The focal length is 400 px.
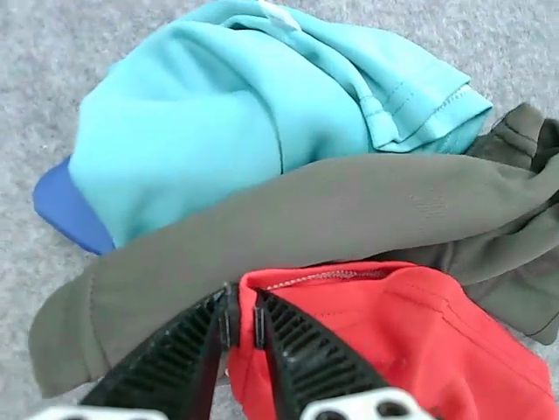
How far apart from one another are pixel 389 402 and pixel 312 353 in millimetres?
23

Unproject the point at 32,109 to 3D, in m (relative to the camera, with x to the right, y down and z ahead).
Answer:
(-0.117, -0.048, 0.196)

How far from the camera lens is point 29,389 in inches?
8.82

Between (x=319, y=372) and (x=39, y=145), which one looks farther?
(x=39, y=145)

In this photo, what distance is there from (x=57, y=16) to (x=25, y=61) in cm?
2.7

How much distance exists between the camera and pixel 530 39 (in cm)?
21.4

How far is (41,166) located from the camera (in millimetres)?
201

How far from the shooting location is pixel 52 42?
0.193 m

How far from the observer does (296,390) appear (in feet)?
0.267

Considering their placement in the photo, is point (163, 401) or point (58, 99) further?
point (58, 99)

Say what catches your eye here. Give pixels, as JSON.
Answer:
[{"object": "teal shirt", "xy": [227, 113]}, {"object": "olive shirt", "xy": [289, 222]}, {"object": "blue shirt", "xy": [60, 206]}]

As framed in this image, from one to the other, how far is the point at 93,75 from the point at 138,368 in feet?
0.528

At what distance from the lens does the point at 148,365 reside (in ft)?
0.282

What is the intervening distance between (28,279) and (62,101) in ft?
0.307

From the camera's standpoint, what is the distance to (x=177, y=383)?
3.25 inches

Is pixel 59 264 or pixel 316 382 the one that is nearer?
pixel 316 382

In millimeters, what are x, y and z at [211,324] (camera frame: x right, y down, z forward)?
(-15, 30, 103)

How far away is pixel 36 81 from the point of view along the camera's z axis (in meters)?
0.195
